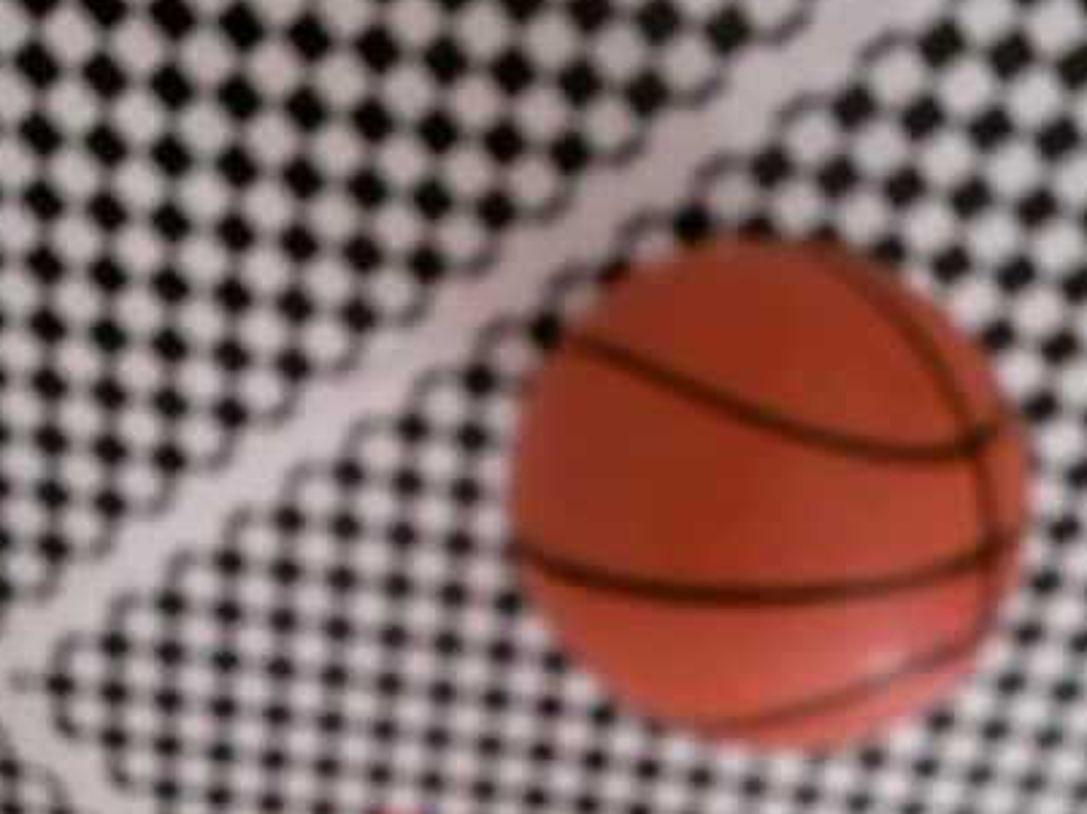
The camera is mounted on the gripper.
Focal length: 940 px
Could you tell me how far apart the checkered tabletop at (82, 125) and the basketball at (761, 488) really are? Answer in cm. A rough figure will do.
about 10 cm
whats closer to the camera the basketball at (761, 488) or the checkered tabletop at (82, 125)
the basketball
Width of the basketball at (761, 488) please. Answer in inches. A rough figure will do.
about 2 in
